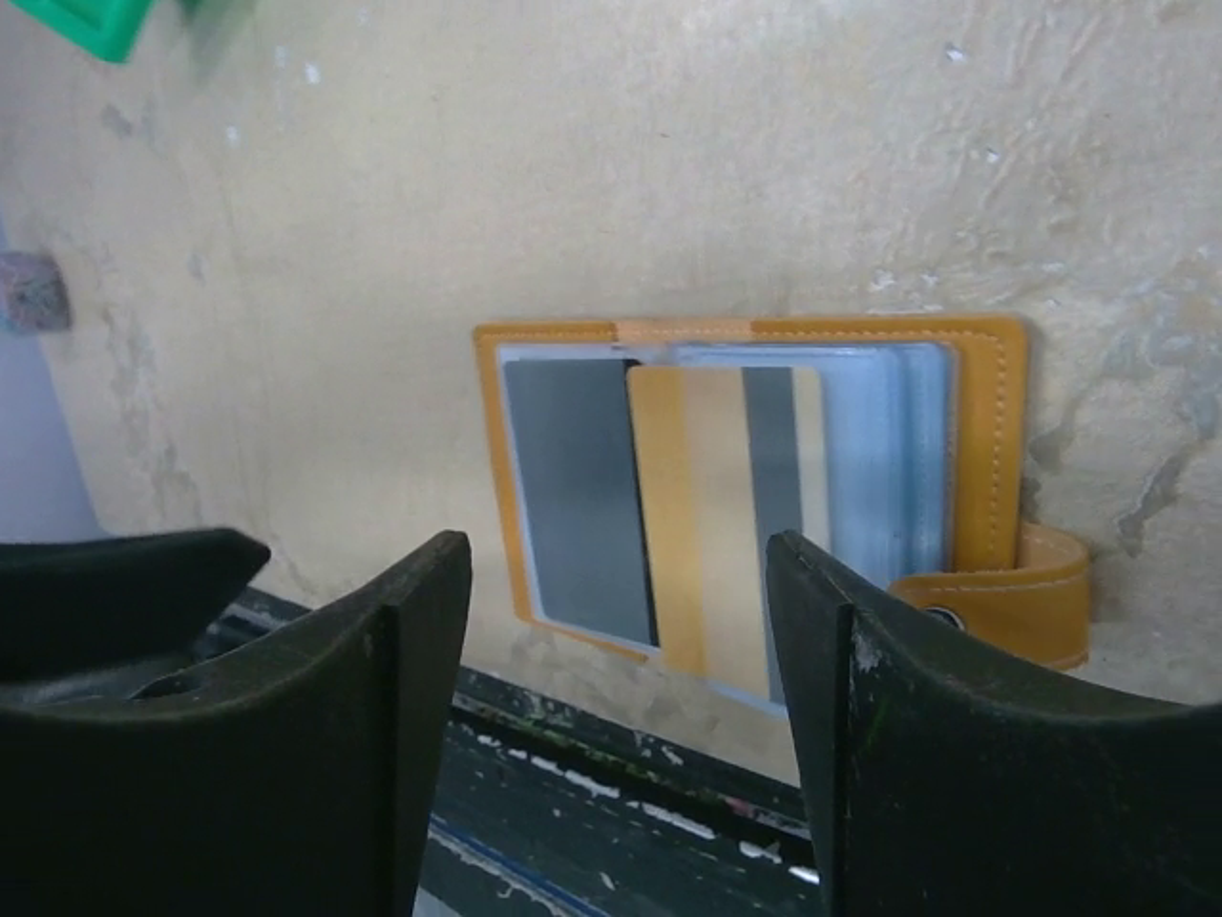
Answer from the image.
[request] Locate a gold-tan card with one point.
[reply] 692,526
[request] How long would the dark grey card be if I held it up to a ruler?
[reply] approximately 3.4 in
